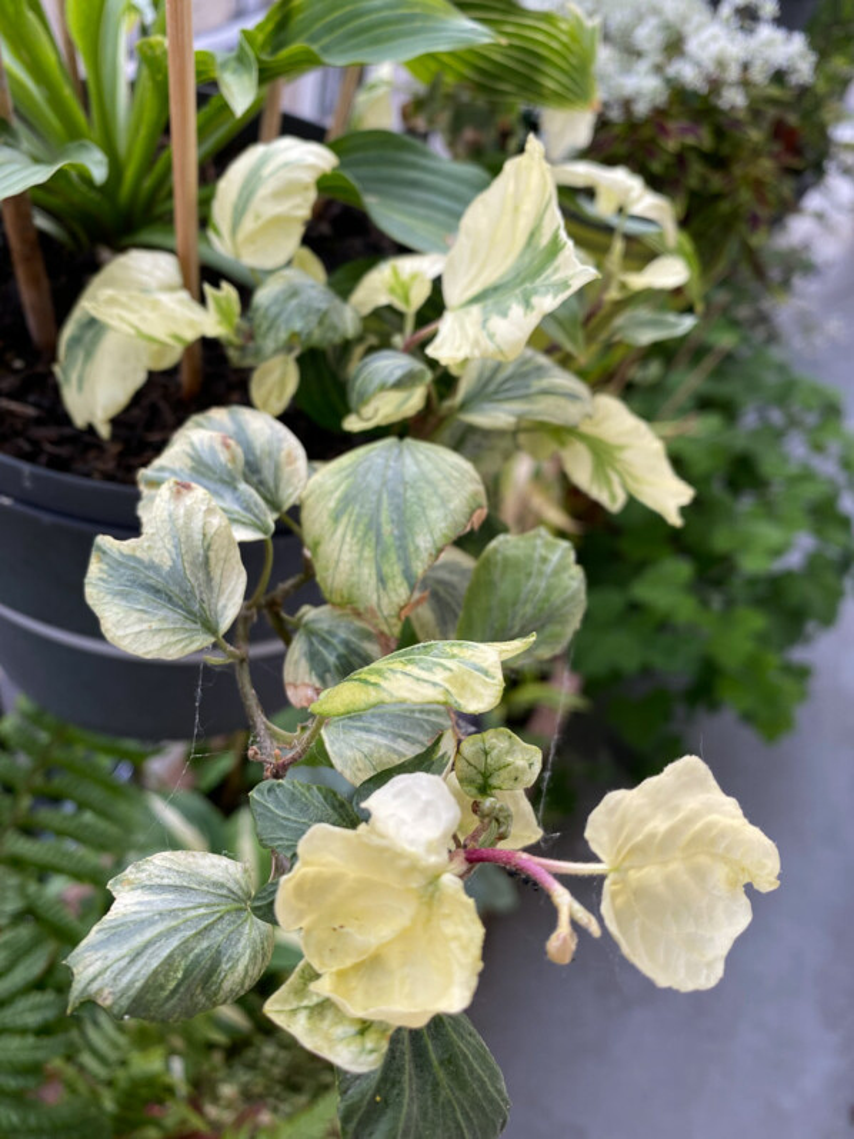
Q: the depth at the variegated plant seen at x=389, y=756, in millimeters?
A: Somewhere near 533 millimeters.
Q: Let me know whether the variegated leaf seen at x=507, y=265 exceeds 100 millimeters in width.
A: no
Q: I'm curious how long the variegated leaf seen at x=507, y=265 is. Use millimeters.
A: Best guess, 95 millimeters.
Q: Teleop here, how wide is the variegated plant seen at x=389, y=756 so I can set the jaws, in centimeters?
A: Maybe 25.6 centimeters.
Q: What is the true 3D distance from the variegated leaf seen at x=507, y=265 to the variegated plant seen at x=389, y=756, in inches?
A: roughly 9.0 inches
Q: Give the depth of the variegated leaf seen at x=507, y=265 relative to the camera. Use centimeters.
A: Somewhere near 63.8 centimeters.
